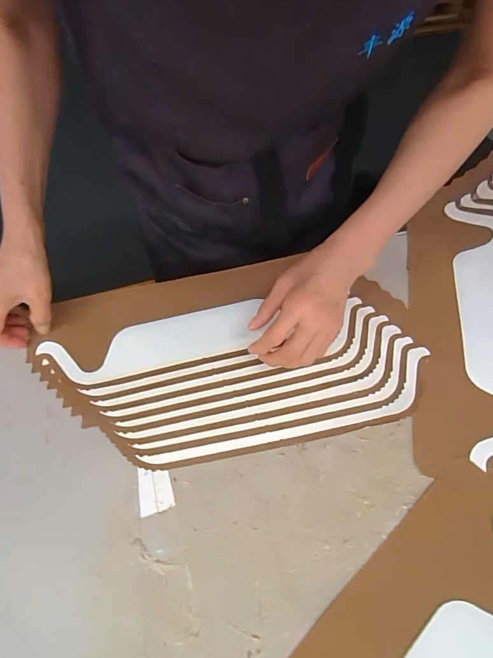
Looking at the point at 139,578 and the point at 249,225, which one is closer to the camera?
the point at 139,578

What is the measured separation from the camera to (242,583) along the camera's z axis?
32.4 centimetres

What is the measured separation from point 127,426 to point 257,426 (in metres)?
0.14

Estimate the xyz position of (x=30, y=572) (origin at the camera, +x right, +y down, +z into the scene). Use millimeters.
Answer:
(-197, 221, 334)

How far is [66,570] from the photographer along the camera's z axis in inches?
13.07

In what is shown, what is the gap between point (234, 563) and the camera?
1.089 ft

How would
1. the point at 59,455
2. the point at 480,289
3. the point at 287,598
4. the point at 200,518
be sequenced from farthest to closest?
the point at 480,289, the point at 59,455, the point at 200,518, the point at 287,598

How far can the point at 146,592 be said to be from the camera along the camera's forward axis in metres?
0.32

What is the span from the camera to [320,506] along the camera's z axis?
1.166 ft

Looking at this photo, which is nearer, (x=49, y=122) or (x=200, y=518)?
(x=200, y=518)

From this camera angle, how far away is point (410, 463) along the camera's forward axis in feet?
1.22

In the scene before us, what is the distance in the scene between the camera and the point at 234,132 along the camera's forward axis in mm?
364

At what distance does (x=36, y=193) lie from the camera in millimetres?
400

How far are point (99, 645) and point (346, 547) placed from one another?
0.22 m

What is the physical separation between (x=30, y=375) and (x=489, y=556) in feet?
1.66

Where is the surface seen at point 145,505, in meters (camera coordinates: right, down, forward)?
(-0.098, 0.172, 0.358)

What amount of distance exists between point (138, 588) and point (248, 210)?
42.7 centimetres

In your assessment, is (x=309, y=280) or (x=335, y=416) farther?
(x=335, y=416)

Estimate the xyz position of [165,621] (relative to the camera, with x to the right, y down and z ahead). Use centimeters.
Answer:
(-6.9, 24.8, 31.1)

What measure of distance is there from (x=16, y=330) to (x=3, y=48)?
0.29 metres

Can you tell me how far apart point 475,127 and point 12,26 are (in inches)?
17.44

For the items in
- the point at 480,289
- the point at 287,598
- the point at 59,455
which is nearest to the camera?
the point at 287,598

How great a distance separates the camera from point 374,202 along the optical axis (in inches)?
14.55
